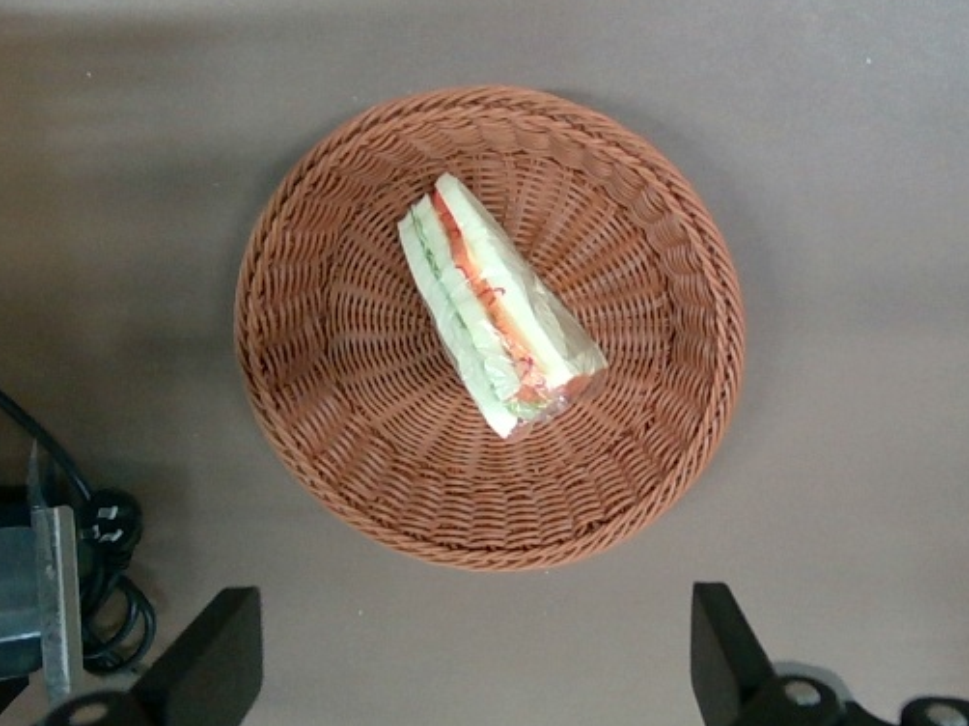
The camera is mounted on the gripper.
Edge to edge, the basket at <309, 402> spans 289mm.
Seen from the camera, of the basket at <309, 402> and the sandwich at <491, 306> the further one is the basket.
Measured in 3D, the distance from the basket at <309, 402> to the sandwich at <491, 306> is 161mm.
